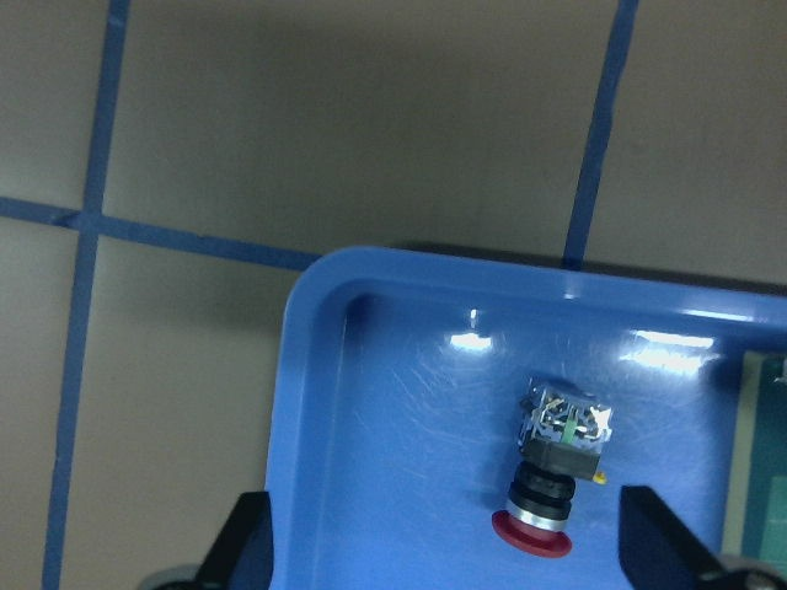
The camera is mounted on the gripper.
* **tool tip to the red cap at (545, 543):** 129mm
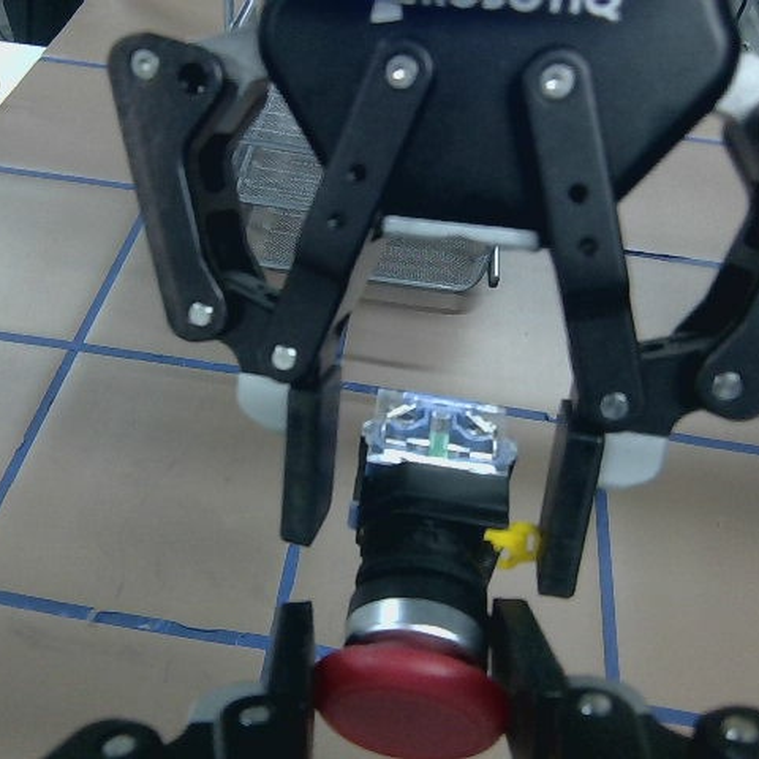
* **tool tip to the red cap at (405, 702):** 32mm
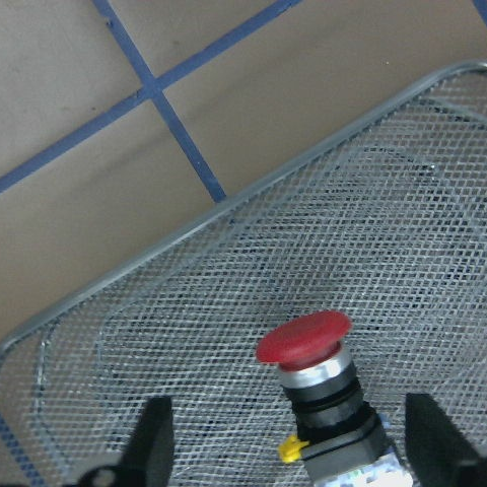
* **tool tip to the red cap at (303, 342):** 83mm
